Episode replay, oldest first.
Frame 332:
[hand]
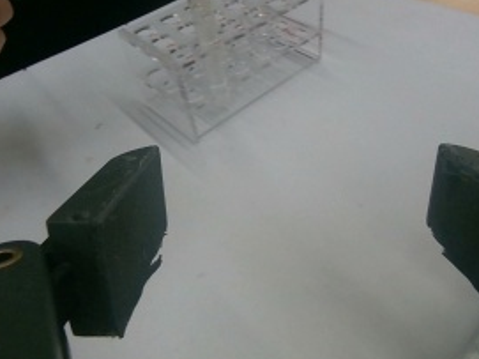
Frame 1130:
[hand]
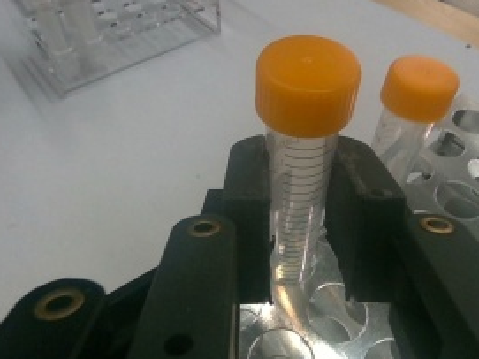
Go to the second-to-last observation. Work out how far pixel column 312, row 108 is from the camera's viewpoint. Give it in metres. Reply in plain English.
It's roughly 0.323 m from the lens.

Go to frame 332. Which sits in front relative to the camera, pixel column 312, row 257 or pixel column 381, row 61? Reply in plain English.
Pixel column 312, row 257 is closer to the camera.

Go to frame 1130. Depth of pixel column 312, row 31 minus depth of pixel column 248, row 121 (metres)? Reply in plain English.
0.078 m behind.

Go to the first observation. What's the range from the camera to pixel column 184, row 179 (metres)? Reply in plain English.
Maybe 0.292 m.

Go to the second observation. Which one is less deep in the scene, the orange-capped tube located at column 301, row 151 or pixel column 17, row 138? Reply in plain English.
The closer one is the orange-capped tube located at column 301, row 151.

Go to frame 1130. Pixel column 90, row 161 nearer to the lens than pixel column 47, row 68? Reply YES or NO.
YES.

